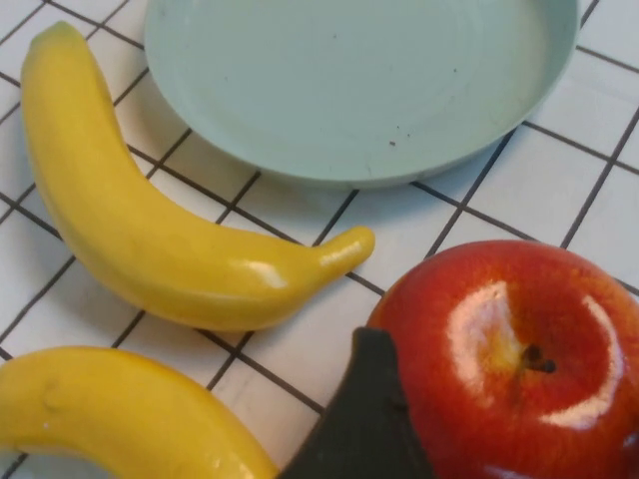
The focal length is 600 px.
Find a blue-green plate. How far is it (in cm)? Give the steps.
Pixel: (349, 94)
Edges: (163, 93), (546, 93)
Span in the image = 546 - 163 = 383 px
Actual span ~ 15.2 cm
Depth = focal length * actual span / span in the image = 600 * 15.2 / 383 = 23.8 cm
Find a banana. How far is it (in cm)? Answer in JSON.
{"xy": [198, 273], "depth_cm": 19.2}
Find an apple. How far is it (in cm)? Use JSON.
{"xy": [515, 336], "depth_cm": 13.8}
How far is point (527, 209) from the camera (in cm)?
22.8
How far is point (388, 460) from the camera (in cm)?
6.7
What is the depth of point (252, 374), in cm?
20.9
